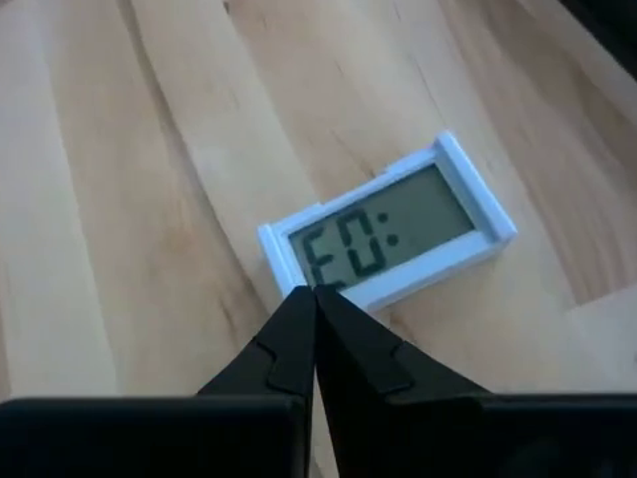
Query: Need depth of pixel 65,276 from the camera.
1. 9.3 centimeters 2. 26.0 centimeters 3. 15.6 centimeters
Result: 3
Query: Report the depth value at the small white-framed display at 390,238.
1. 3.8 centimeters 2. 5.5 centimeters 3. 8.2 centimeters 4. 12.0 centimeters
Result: 4
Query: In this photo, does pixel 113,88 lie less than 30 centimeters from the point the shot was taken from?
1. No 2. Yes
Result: 2
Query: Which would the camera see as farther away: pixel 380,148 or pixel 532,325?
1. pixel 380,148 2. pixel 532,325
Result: 1
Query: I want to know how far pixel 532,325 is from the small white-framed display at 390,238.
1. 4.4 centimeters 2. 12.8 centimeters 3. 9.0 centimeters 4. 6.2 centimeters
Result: 1
